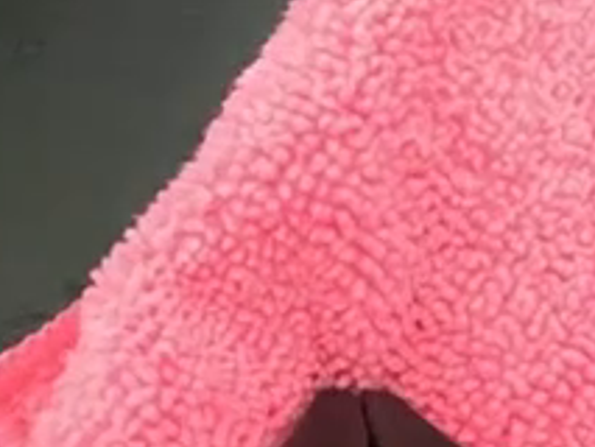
**the depth at the spot at pixel (90, 266)?
A: 115 millimetres
B: 216 millimetres
C: 61 millimetres**
A

**How far from the spot at pixel (76, 322) is the spot at pixel (90, 266)?**
8 millimetres

**How far from the camera would you say the spot at pixel (283, 291) is?
A: 79 millimetres
B: 114 millimetres
C: 165 millimetres**
B

**Work out how far the spot at pixel (76, 322) is from the camera's viewpoint.
A: 178 millimetres
B: 287 millimetres
C: 464 millimetres
D: 110 millimetres**
D

